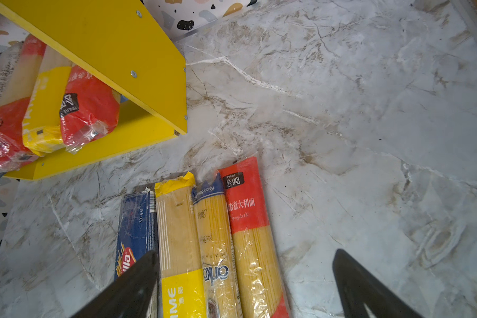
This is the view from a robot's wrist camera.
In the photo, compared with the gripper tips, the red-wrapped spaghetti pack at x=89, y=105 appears higher.
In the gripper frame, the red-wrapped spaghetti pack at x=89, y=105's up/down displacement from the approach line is 4.1 centimeters up.
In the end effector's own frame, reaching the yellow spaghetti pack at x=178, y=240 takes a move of 11.3 centimeters left, 16.9 centimeters down and 15.2 centimeters forward.
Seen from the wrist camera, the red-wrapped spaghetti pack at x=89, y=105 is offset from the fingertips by 19.3 centimeters left.
